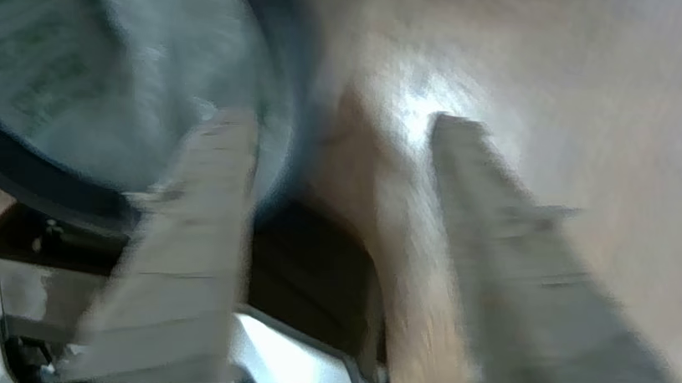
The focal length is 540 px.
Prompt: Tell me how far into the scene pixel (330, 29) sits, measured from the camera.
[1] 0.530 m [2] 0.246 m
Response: 1

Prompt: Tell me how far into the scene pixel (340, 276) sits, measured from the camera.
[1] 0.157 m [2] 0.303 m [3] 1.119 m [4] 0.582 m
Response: 4

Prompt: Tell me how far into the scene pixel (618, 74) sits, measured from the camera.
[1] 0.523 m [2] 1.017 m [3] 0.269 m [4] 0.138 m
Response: 1

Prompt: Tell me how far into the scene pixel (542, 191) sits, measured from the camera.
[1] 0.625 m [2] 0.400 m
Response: 1

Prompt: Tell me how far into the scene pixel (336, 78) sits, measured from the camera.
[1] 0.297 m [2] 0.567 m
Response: 2

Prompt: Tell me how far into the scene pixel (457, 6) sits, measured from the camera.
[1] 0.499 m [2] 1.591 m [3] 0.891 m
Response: 1

